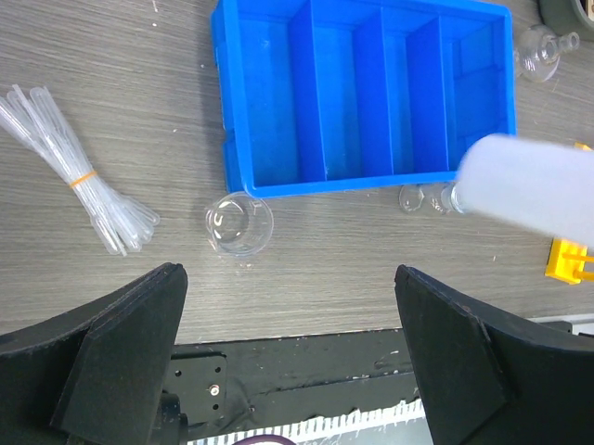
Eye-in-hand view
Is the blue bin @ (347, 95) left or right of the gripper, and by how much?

right 2.6 inches

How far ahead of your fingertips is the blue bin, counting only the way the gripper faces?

roughly 12.4 inches

